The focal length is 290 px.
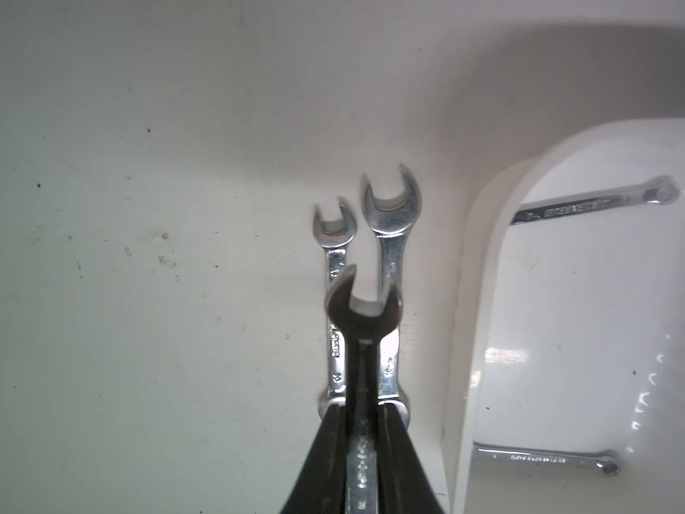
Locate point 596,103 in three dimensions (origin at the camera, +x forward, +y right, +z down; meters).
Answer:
(0.146, 0.141, -0.079)

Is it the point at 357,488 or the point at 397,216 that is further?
the point at 397,216

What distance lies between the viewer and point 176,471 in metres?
0.245

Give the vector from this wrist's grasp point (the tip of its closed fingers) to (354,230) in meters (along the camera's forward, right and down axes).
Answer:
(0.083, 0.000, -0.065)

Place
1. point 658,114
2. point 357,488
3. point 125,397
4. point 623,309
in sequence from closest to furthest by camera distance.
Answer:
point 357,488 → point 658,114 → point 623,309 → point 125,397

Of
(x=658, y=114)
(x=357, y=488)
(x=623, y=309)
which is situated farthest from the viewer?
(x=623, y=309)

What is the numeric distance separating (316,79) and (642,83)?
17.8 cm

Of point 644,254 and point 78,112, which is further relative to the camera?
point 78,112

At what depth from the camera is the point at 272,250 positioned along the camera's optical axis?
18.9 cm

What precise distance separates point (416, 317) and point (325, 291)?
2.46 inches

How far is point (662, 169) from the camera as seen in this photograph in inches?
5.87

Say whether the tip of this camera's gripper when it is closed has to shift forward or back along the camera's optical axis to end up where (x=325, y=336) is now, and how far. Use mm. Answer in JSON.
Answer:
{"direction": "forward", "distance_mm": 104}

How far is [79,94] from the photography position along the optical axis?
17.8 centimetres

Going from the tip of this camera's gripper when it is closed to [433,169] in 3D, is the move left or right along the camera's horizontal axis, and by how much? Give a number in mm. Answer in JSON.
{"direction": "right", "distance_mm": 46}

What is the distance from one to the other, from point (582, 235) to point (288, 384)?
215 millimetres

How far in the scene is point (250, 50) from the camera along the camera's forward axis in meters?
0.162

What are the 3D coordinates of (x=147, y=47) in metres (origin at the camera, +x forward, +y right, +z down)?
(0.168, -0.107, -0.109)

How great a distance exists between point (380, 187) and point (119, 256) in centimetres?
17.6

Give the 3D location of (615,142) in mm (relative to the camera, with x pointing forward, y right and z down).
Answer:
(149, 154, -61)

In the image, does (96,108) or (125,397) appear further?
(125,397)

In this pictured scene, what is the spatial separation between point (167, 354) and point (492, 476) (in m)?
0.256

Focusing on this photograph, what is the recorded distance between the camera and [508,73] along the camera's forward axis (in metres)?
0.149

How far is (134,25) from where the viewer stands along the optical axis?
16.6 centimetres

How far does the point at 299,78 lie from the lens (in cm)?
16.2

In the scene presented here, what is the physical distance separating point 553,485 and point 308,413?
0.638 ft

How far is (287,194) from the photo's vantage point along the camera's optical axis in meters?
0.179

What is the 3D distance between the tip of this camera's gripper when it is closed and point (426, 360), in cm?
11.3
